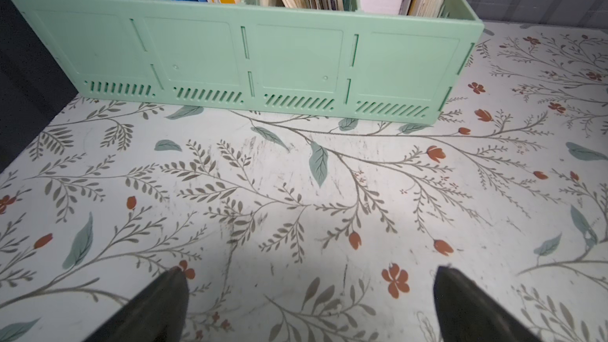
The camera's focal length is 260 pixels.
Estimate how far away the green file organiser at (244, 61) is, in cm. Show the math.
Real size ≈ 33.1 cm
Edge pixels: (34, 31), (467, 57)
Size in pixels = √((467 − 34)² + (57 − 31)²) = 434 px
Depth = focal length × real size ÷ size in pixels = 260 × 33.1 ÷ 434 = 19.8 cm
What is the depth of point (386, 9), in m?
0.23
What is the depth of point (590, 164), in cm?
21.8
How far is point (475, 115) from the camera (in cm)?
25.0
